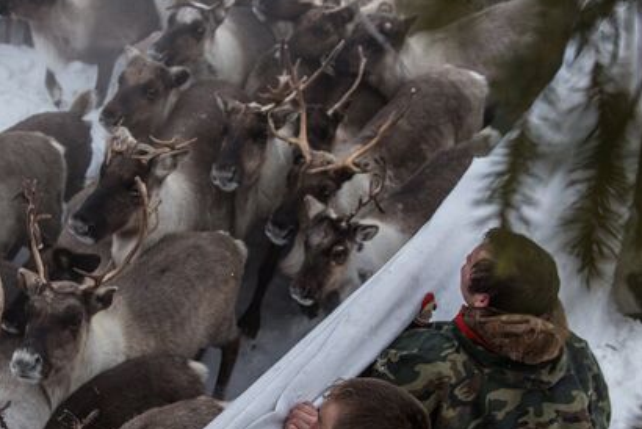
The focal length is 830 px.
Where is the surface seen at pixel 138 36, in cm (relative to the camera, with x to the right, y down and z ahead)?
(-160, -155, 733)

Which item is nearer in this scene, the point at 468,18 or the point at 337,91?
the point at 468,18

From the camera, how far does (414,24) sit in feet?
4.31

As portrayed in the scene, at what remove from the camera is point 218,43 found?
6.56 m

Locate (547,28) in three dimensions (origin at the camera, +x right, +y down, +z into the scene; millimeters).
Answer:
(315, -258, 1187)

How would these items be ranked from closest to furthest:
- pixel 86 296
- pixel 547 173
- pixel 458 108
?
pixel 547 173, pixel 86 296, pixel 458 108

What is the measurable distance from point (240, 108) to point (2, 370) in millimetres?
2139

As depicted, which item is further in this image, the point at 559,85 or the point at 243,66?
the point at 243,66

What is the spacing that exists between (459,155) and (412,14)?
4.28 m

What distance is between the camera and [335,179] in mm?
4916

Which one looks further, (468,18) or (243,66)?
(243,66)

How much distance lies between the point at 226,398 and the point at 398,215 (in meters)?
1.52

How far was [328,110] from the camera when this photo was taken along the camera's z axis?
5423 millimetres

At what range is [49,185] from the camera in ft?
16.7

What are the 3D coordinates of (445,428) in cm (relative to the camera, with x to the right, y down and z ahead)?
(37, 64, 248)

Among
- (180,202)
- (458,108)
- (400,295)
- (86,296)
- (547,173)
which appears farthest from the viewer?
(458,108)

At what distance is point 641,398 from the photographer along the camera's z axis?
403cm

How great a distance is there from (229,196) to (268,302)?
73 centimetres

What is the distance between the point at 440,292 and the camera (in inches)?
136

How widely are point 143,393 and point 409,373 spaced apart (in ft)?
5.75

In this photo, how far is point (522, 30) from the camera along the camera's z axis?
123 centimetres

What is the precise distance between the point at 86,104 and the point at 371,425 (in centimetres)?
478

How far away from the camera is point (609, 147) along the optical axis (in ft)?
3.69
